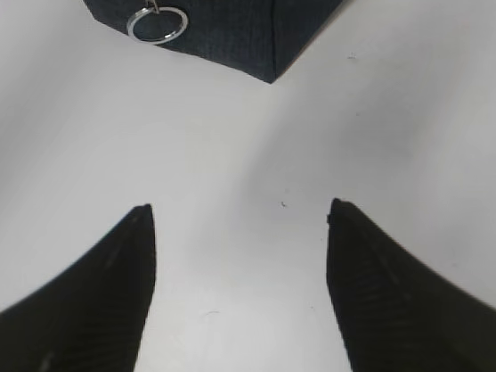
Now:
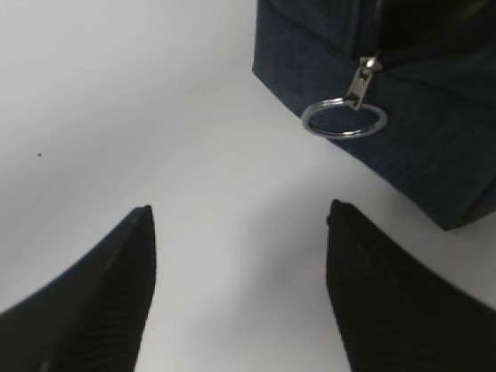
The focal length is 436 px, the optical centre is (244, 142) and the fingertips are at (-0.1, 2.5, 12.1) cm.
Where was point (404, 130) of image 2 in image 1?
[199, 18]
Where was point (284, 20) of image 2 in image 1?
out of view
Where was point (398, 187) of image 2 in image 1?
[225, 64]
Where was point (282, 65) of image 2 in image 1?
[101, 0]
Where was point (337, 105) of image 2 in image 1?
[144, 14]
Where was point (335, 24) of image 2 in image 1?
out of view
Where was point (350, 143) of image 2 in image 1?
[177, 43]
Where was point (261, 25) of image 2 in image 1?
out of view
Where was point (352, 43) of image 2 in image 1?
out of view
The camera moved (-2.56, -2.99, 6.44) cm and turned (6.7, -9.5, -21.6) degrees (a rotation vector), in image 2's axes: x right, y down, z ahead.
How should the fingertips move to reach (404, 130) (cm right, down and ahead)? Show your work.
Same point in image 1: (199, 18)
Lens distortion: small
With the camera's turn undone = (199, 18) rotated by (-6.7, 9.5, 21.6) degrees = (308, 76)
Disparity in x = 308 − 404 = -96 px
Pixels from centre = 308 − 244 = 64 px
Depth = (focal length × move right − pixels from centre × move ahead) / disparity = (436 × (-2.56) − 64 × 6.44) / (-96) = (-1116.16 − 412.16) / (-96) = -1528.32 / (-96) = 15.9 cm
Right of the camera = (x − centre x) × depth / focal length = (404 − 244) × 15.9 / 436 = 5.8 cm
Down from the camera = (y − centre y) × depth / focal length = (130 − 142) × 15.9 / 436 = -0.4 cm
Offset = (right, down, depth) − fingertips = (5.8, -0.4, 15.9) − (-0.1, 2.5, 12.1) = (5.9, -2.9, 3.8) cm
Would closing now pinch that exact spot? no
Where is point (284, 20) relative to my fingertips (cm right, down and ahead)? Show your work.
Same point in image 1: out of view, so can't triangulate
Depth ≈ 15.3 cm
Right of the camera = (x − centre x) × depth / focal length = (284 − 244) × 15.3 / 436 = 1.4 cm
Down from the camera = (y − centre y) × depth / focal length = (20 − 142) × 15.3 / 436 = -4.3 cm
Offset = (right, down, depth) − fingertips = (1.4, -4.3, 15.3) − (-0.1, 2.5, 12.1) = (1.5, -6.8, 3.2) cm
Would closing now pinch that exact spot? no
